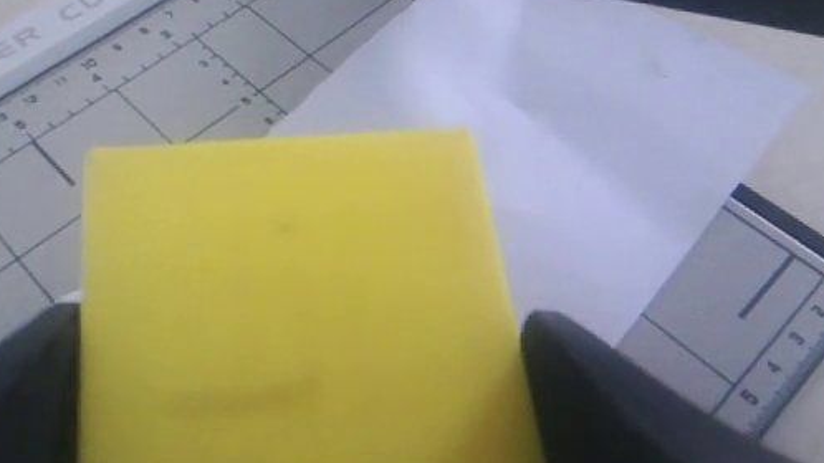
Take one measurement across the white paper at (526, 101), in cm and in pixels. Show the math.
Actual size ≈ 10.1 cm
Edges: (406, 11), (701, 233)
Apparent size = √((701 - 406)² + (233 - 11)²) = 369 px
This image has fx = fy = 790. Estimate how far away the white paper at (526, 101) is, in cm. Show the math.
Depth = focal length · actual size / apparent size = 790 · 10.1 / 369 = 21.6 cm
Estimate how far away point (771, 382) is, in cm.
18.1
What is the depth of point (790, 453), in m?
0.21
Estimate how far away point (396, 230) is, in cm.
11.4
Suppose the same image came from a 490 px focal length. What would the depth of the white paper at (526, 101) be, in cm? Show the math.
Depth = focal length · actual size / apparent size = 490 · 10.1 / 369 = 13.4 cm
